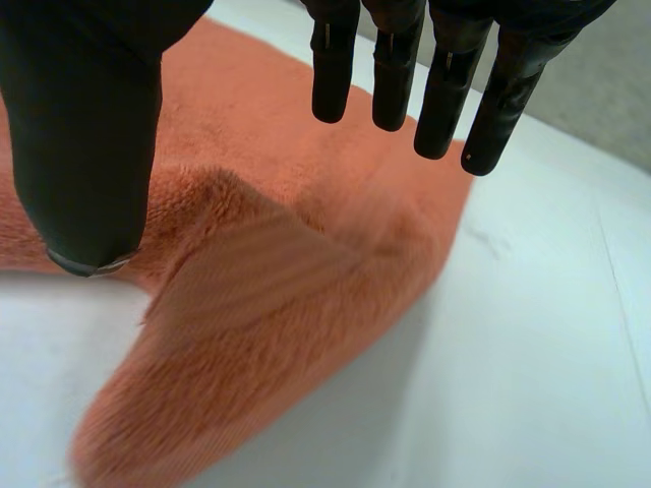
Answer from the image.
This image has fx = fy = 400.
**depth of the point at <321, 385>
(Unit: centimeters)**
16.9 centimeters, roughly.

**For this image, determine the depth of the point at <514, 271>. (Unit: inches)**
Roughly 10.5 inches from the viewpoint.

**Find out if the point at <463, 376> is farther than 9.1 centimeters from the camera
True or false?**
true

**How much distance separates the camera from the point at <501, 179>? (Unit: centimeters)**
That's 37.2 centimeters.

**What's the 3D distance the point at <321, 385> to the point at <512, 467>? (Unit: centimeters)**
It comes to 8.6 centimeters.

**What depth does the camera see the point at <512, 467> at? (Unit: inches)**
Approximately 6.5 inches.

